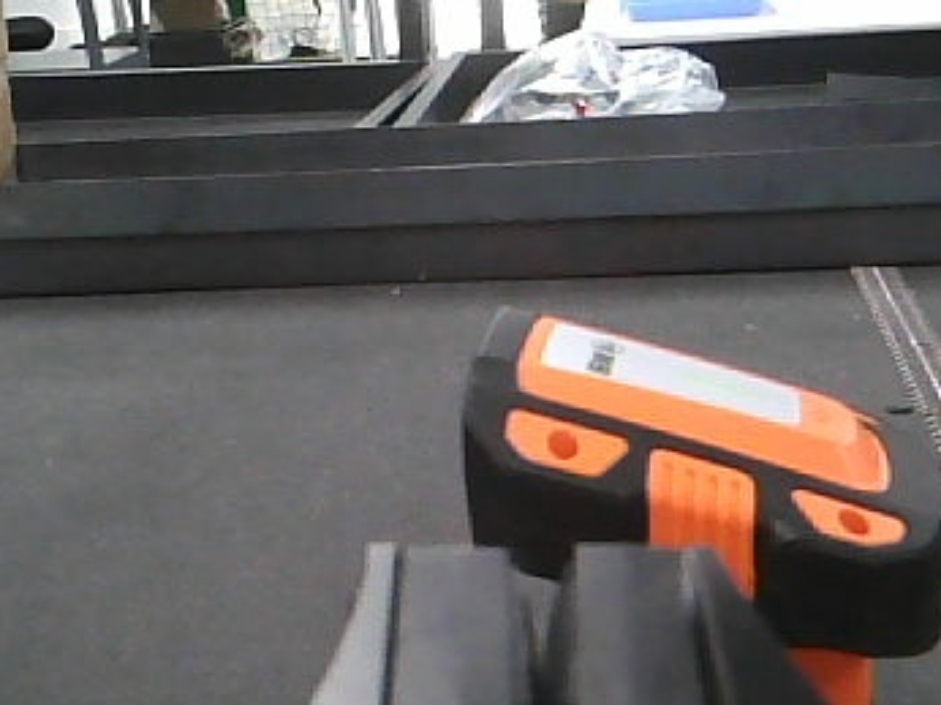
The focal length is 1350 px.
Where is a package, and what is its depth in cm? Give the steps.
Position in the image: (575, 77)
Endpoints: (494, 79), (714, 68)
Size in the image = √((714 − 494)² + (79 − 68)²) = 220 px
Physical size ≈ 26.9 cm
Depth = focal length × physical size / size in the image = 1350 × 26.9 / 220 = 165.1 cm
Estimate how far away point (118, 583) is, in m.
0.562
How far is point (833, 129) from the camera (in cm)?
106.9
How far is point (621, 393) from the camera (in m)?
0.274
